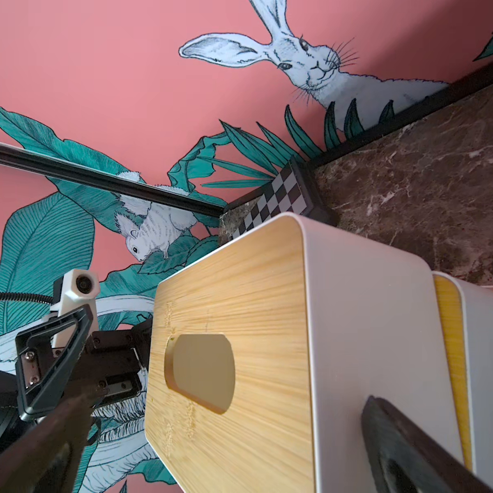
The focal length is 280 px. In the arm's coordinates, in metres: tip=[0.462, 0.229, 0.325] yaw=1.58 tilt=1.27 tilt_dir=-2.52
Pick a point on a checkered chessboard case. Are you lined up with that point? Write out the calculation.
Checkered chessboard case: pixel (289, 194)
Spot straight below the gripper: (267, 410)
Offset right in the image ~ -0.207 m, after correcting for the viewing angle (in raw pixels, the point is right of the landing spot)
Offset up in the image ~ 0.307 m
Image right, in the arm's axes = (cos(yaw), sin(yaw)) = (cos(1.58), sin(1.58)) = (-0.009, 1.000)
Image up, in the arm's axes = (-sin(yaw), cos(yaw)) = (-1.000, -0.009)
Move = offset right * image right + offset up * image up = -0.207 * (-0.009, 1.000) + 0.307 * (-1.000, -0.009) = (-0.305, -0.210) m
Target = tip + move = (0.462, 0.229) + (-0.305, -0.210) = (0.157, 0.019) m
Length of the move = sqrt((-0.305)**2 + (-0.210)**2) = 0.370 m
Lined up (within 0.02 m)? 0.370 >= 0.02, so no
